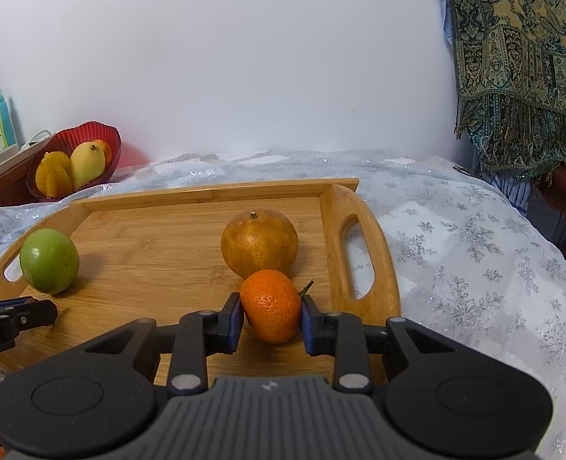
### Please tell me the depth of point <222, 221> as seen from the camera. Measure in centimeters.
Estimated at 28.2 cm.

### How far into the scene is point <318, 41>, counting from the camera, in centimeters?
The depth is 47.2 cm.

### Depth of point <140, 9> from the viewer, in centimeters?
Around 41.8 cm.

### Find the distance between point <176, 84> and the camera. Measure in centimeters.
Looks like 52.0 cm.

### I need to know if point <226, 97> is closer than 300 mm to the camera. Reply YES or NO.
NO

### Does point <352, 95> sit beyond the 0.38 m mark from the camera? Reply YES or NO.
YES

